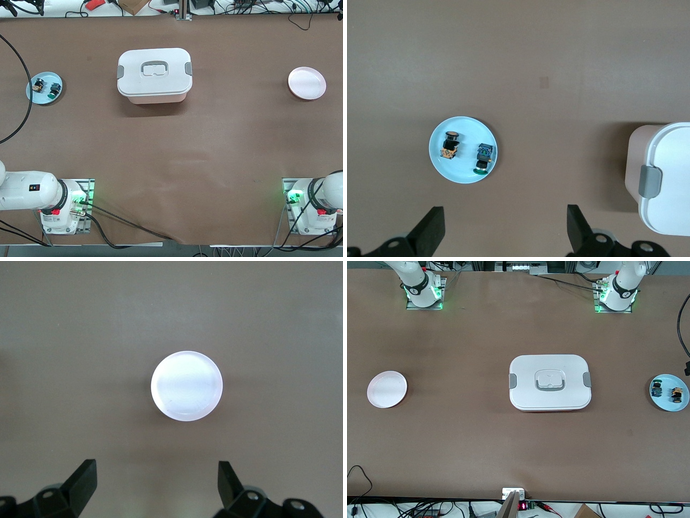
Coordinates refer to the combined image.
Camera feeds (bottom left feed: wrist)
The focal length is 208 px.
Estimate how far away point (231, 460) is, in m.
0.596
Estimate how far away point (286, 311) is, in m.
0.514
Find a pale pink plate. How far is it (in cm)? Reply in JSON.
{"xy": [186, 385], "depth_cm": 54.6}
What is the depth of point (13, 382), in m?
0.545
